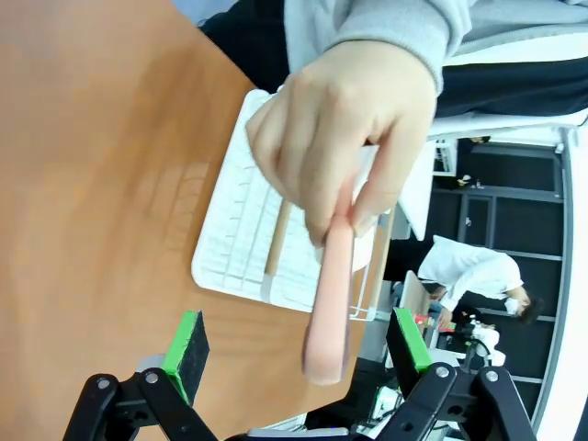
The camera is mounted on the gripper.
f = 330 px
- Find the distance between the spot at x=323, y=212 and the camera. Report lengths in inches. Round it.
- about 7 in
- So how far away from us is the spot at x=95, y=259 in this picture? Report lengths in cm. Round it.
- about 31 cm
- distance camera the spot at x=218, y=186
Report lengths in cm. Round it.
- about 46 cm
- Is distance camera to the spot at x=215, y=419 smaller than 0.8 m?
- yep
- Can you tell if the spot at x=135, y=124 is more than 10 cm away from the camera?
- yep
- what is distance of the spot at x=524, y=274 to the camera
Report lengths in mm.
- about 3692 mm
